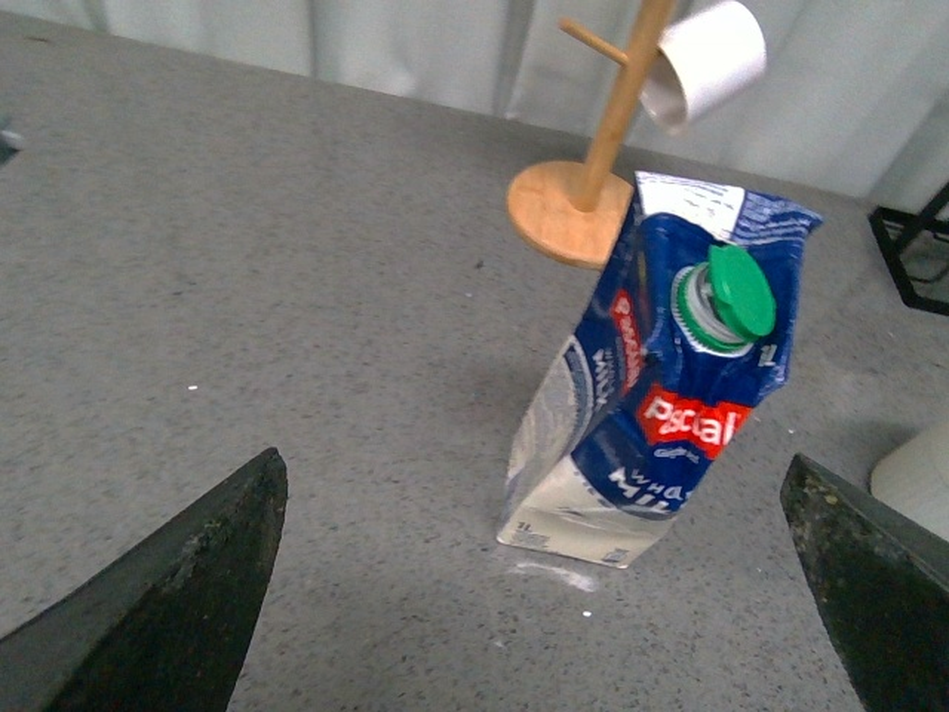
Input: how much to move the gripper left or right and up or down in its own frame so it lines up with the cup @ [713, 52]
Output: right by 0.152 m; up by 0.052 m
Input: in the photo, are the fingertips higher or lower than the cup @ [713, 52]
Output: lower
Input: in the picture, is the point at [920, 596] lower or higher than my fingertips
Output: lower
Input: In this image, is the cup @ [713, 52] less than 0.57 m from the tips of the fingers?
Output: yes
